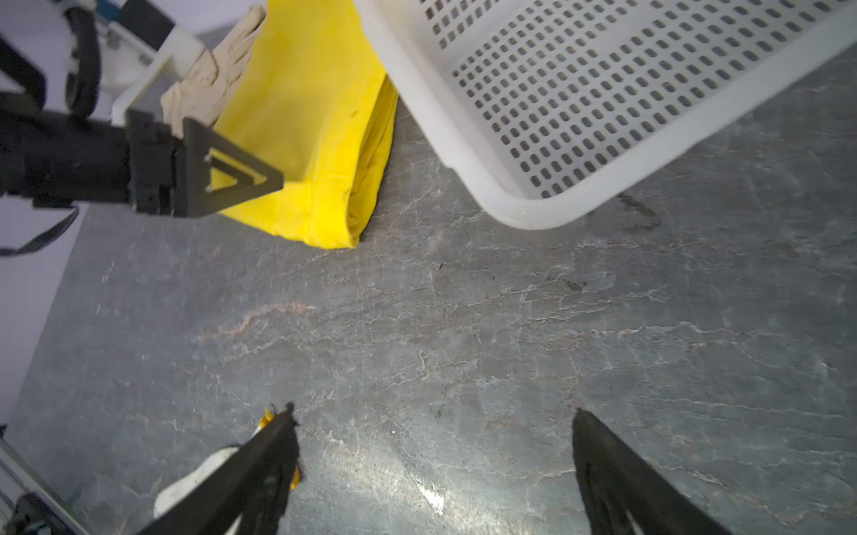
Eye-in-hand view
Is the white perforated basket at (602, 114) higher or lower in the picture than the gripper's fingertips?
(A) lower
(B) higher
(B) higher

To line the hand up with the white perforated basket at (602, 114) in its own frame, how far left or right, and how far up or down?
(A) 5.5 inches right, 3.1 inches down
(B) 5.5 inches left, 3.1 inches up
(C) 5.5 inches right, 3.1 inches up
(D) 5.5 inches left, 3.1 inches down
(C) 5.5 inches right, 3.1 inches up

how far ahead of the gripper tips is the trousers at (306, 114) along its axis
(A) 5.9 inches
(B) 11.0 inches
(B) 11.0 inches

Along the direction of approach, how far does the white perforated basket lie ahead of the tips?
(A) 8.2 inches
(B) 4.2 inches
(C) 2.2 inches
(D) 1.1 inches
(A) 8.2 inches

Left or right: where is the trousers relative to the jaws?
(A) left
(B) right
(A) left

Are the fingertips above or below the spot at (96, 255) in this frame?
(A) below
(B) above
(A) below

